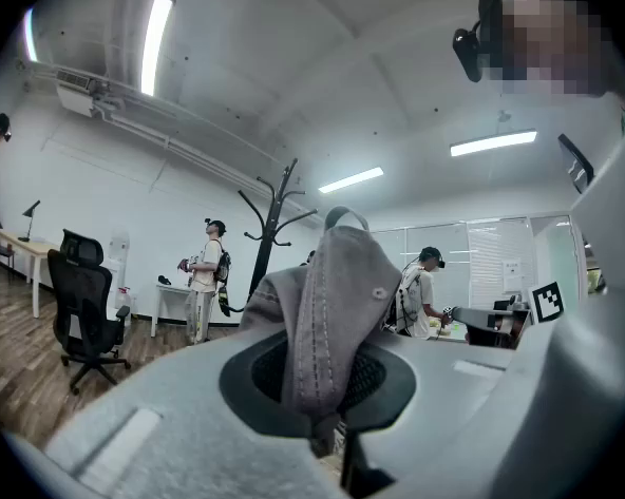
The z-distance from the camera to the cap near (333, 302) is 0.09m.
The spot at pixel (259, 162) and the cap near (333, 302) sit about 3.88m from each other.
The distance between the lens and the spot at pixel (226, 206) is 2.94m.
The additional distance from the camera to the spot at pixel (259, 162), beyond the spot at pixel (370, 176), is 0.86m.
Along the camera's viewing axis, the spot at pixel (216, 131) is 2.35m out.
